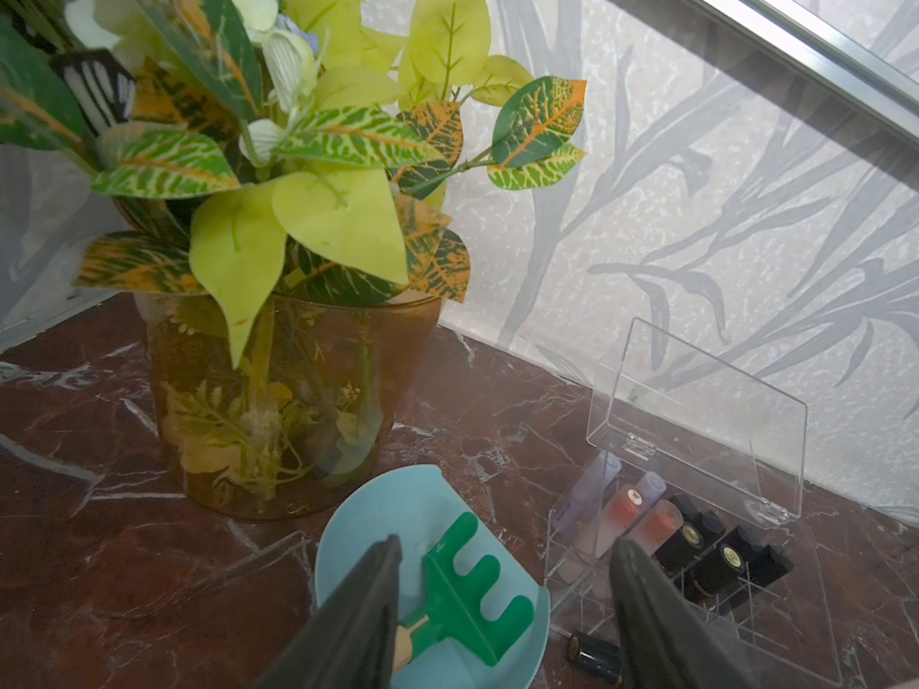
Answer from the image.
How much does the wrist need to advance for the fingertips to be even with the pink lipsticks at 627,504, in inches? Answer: 4.7 in
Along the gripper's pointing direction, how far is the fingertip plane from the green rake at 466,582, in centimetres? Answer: 9.3 cm
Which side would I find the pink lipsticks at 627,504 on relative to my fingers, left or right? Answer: Right
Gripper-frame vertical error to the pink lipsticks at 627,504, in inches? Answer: Down by 4.6 in
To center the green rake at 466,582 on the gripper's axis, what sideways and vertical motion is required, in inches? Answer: Left by 0.9 in, then down by 6.0 in
